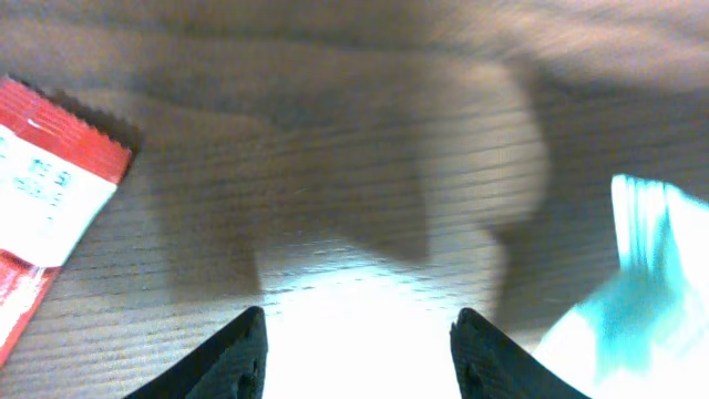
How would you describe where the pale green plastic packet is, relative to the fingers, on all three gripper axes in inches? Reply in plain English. Using the gripper's own axes, the move from the fingertips to the pale green plastic packet is 3.8 inches right, 1.3 inches down and 0.8 inches forward.
